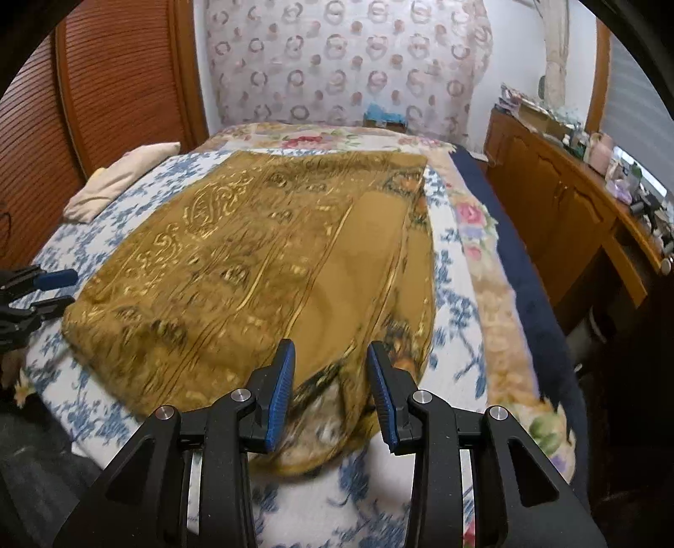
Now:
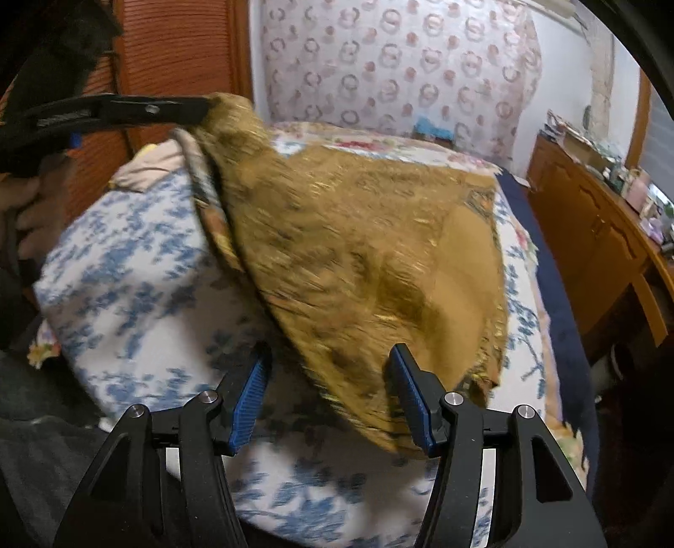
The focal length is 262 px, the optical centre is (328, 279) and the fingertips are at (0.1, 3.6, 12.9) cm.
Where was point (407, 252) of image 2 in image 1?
[293, 249]
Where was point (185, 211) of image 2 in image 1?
[121, 239]
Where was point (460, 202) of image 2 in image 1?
[372, 186]
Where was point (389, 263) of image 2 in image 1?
[270, 264]
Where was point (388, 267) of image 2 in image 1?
[268, 268]
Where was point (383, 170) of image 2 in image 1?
[301, 169]
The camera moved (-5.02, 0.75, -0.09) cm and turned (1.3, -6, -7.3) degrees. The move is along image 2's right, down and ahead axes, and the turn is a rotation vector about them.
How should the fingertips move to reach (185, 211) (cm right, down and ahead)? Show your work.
Match in image 1: (121, 239)
Lens distortion: too large to triangulate
Depth by eye: about 28.1 cm
Right of the camera: about -17.7 cm
Down from the camera: about -8.4 cm
From the fingertips = (right, down, depth) - fingertips = (-17.7, -8.4, 28.1) - (0.1, 3.6, 12.9) = (-17.8, -12.0, 15.2) cm
Between the fingers? no
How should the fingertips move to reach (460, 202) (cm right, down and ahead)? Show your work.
Match in image 1: (372, 186)
Lens distortion: too large to triangulate
Depth by eye: about 23.7 cm
Right of the camera: about 13.7 cm
Down from the camera: about -8.0 cm
From the fingertips = (right, down, depth) - fingertips = (13.7, -8.0, 23.7) - (0.1, 3.6, 12.9) = (13.6, -11.6, 10.8) cm
Between the fingers? no
